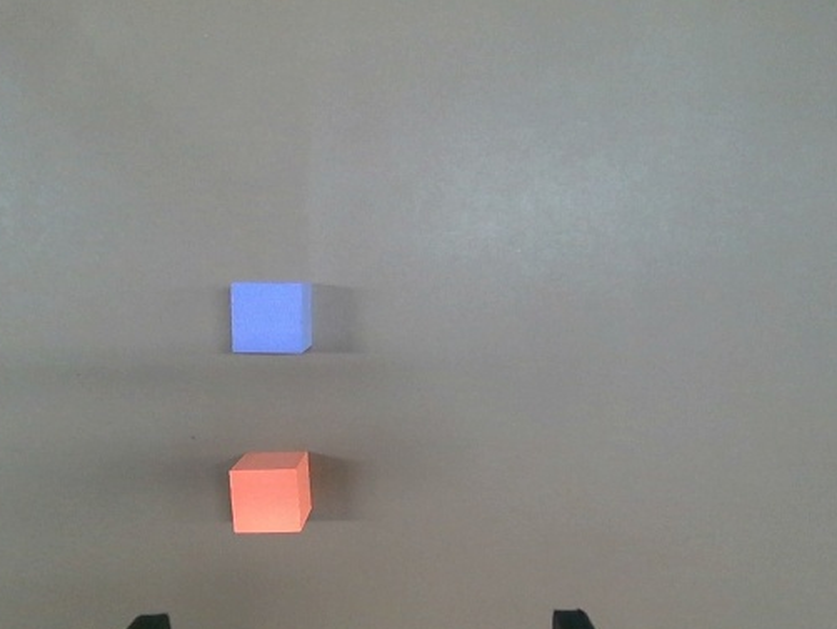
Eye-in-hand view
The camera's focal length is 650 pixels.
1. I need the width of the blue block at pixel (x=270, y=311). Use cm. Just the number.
6.6
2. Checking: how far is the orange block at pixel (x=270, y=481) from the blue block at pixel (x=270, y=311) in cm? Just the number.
15.3
